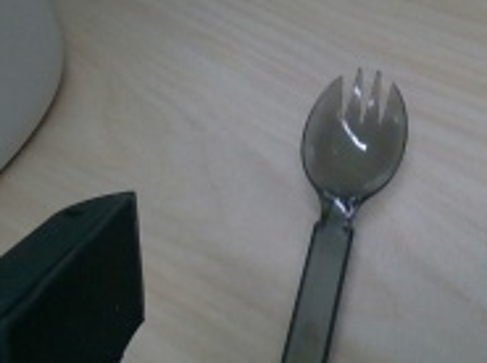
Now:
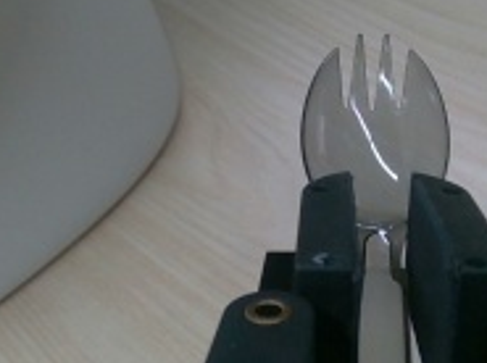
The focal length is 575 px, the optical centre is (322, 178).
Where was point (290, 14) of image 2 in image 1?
out of view
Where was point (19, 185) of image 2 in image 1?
out of view
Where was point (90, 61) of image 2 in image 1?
out of view
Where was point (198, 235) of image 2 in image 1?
hidden
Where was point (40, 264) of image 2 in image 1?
out of view
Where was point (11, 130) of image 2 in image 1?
out of view
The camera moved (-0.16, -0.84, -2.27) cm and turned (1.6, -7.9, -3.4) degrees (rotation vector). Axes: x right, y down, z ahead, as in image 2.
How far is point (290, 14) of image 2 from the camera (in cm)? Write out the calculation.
Same point in image 1: out of view, so can't triangulate
Depth by eye ≈ 25.6 cm
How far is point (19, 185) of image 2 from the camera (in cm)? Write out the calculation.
Same point in image 1: out of view, so can't triangulate
Depth by eye ≈ 17.3 cm
